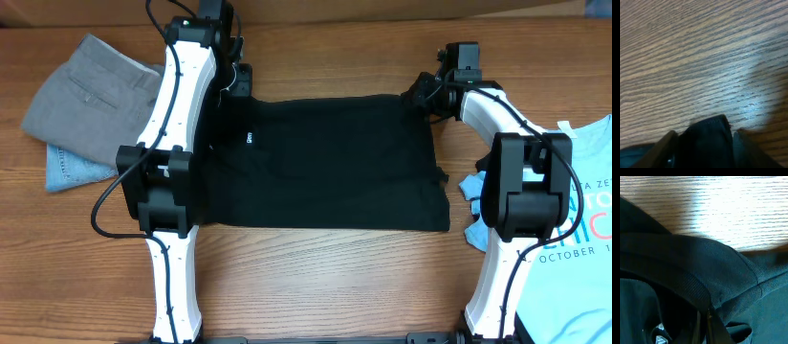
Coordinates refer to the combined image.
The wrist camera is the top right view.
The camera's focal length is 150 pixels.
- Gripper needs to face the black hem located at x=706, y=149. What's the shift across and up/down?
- 0.1 cm right / 1.6 cm down
